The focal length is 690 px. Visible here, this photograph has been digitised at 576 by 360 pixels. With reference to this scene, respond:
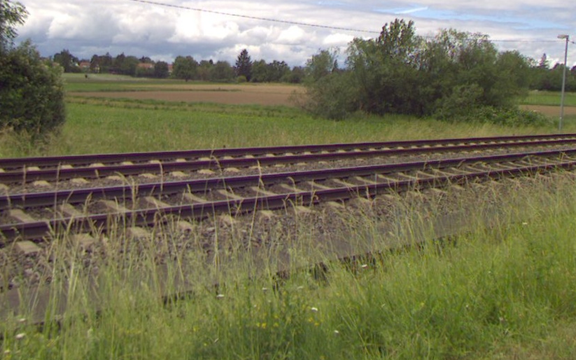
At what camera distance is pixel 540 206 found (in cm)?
791

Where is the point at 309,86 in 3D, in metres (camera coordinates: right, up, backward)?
(2.10, 9.05, -70.46)

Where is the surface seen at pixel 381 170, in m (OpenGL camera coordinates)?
(1.71, 0.18, -13.35)

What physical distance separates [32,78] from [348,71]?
56336 millimetres

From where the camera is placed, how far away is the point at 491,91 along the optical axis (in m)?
67.3

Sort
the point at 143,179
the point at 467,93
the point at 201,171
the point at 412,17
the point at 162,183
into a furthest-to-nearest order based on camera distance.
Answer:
1. the point at 412,17
2. the point at 467,93
3. the point at 201,171
4. the point at 143,179
5. the point at 162,183

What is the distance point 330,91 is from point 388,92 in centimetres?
562

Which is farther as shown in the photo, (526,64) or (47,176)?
(526,64)

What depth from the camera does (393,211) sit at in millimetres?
9563

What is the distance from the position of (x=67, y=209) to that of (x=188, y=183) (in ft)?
7.17

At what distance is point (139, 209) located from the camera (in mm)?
8600

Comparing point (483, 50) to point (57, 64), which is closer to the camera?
point (57, 64)

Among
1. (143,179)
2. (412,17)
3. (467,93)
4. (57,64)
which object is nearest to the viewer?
(143,179)

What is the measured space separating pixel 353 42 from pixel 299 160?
58.5 meters

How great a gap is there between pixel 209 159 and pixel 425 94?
57.1m

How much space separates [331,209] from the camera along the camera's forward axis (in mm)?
9144

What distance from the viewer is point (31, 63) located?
21292 mm

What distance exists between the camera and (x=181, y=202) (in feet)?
30.4

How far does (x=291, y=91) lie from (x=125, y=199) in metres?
64.0

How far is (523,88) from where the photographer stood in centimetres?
6803

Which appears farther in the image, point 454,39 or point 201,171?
point 454,39

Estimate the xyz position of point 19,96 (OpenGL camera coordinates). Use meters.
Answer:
(-8.24, 2.42, -20.44)

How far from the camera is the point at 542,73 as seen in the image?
233 ft
